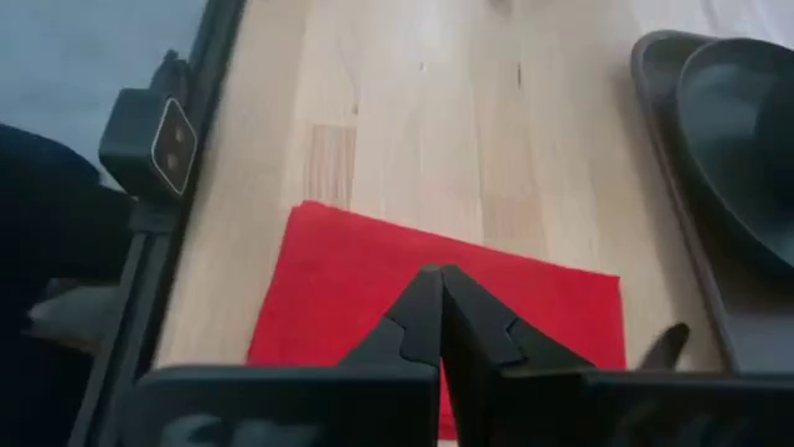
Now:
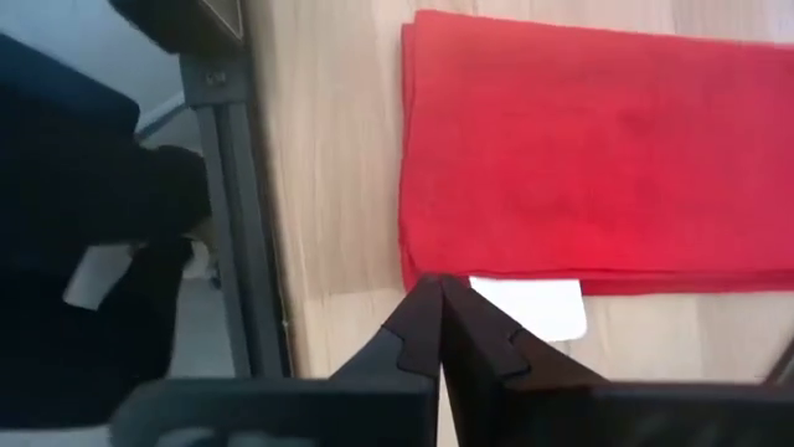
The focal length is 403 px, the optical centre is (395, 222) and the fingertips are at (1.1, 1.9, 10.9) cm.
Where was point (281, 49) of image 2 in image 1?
[209, 207]
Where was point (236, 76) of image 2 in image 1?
[170, 217]
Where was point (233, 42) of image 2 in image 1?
[175, 196]
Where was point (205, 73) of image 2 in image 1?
[149, 211]
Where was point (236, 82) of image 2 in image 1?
[168, 221]
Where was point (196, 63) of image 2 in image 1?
[146, 203]
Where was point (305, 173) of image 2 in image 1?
[197, 293]
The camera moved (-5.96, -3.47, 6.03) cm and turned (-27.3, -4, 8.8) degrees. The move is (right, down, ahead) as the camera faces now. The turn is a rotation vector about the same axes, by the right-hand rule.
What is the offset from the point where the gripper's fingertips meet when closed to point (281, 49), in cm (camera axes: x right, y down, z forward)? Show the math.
Match in image 1: (209, 207)
Lens distortion: small
With the camera's turn undone = (209, 207) rotated by (27.3, 4, -8.8) degrees = (206, 31)
Disparity in x = 206 − 281 = -75 px
Pixels from centre = 206 − 395 = -189 px
Depth = (focal length × move right − pixels from centre × move ahead) / disparity = (403 × (-5.96) − (-189) × 6.03) / (-75) = (-2401.88 − (-1139.67)) / (-75) = -1262.21 / (-75) = 16.8 cm
Right of the camera = (x − centre x) × depth / focal length = (281 − 395) × 16.8 / 403 = -4.8 cm
Down from the camera = (y − centre y) × depth / focal length = (49 − 222) × 16.8 / 403 = -7.2 cm
From the fingertips = (right, down, depth) − fingertips = (-4.8, -7.2, 16.8) − (1.1, 1.9, 10.9) = (-5.9, -9.1, 5.9) cm
Between the fingers? no
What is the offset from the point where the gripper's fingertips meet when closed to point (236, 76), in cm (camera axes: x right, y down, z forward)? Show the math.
Match in image 1: (170, 217)
Lens distortion: small
With the camera's turn undone = (170, 217) rotated by (27.3, 4, -8.8) degrees = (171, 50)
Disparity in x = 171 − 236 = -65 px
Pixels from centre = 171 − 395 = -224 px
Depth = (focal length × move right − pixels from centre × move ahead) / disparity = (403 × (-5.96) − (-224) × 6.03) / (-65) = (-2401.88 − (-1350.72)) / (-65) = -1051.16 / (-65) = 16.2 cm
Right of the camera = (x − centre x) × depth / focal length = (236 − 395) × 16.2 / 403 = -6.4 cm
Down from the camera = (y − centre y) × depth / focal length = (76 − 222) × 16.2 / 403 = -5.9 cm
From the fingertips = (right, down, depth) − fingertips = (-6.4, -5.9, 16.2) − (1.1, 1.9, 10.9) = (-7.5, -7.8, 5.3) cm
Between the fingers? no
